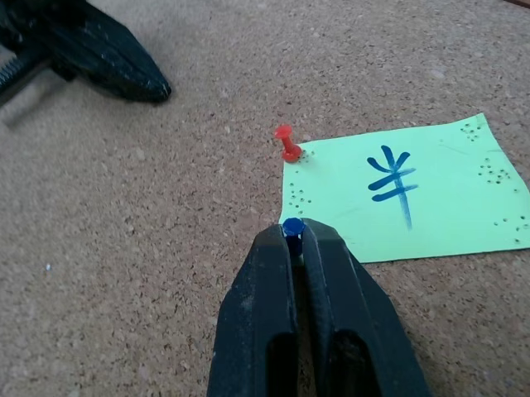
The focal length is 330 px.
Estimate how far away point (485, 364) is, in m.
0.08
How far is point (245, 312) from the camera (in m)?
0.06
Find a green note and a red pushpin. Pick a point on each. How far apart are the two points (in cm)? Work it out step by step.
Green note: pixel (397, 193), depth ≈ 11.0 cm
Red pushpin: pixel (288, 144), depth ≈ 12.2 cm
Offset across the image ≈ 4.0 cm
Depth offset = 12.2 - 11.0 = 1.2 cm
Total distance = √(offset across the image² + depth offset²) = √(4.0² + 1.2²) = 4.2 cm
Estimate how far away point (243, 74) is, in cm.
16.5
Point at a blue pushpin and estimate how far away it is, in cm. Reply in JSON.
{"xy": [293, 227], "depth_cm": 9.4}
